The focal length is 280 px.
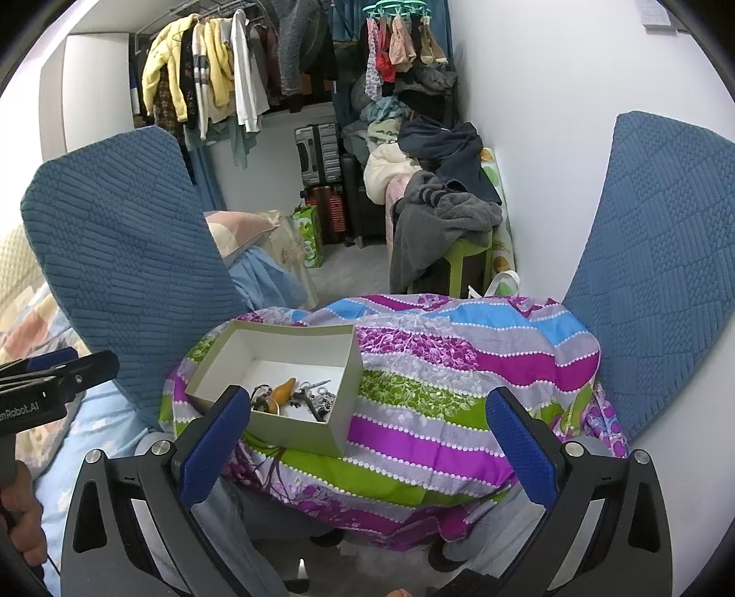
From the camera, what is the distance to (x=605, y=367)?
0.363 m

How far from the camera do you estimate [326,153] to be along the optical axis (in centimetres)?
155.4

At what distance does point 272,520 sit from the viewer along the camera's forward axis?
39.2cm

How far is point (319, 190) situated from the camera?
1704 millimetres

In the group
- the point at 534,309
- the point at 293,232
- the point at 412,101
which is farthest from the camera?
the point at 412,101

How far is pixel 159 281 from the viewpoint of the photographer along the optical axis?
372mm

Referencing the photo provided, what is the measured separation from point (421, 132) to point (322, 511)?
1.346m

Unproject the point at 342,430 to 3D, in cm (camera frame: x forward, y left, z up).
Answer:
(36.7, 3.3, -17.4)

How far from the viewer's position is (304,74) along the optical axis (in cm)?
113.1

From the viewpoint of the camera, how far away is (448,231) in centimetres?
81.4

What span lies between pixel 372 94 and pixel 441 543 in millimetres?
1698

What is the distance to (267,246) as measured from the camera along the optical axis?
815mm

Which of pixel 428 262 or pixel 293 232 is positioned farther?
pixel 293 232

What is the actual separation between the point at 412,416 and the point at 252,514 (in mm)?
328

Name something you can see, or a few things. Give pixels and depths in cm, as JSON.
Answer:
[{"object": "striped cloth", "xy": [436, 395], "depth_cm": 44.6}, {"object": "box", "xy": [276, 395], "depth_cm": 45.2}]

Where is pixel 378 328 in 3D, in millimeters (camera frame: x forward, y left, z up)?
(570, -27, -44)

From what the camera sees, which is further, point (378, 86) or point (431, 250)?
point (378, 86)

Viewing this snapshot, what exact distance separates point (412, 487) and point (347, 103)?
217.8cm
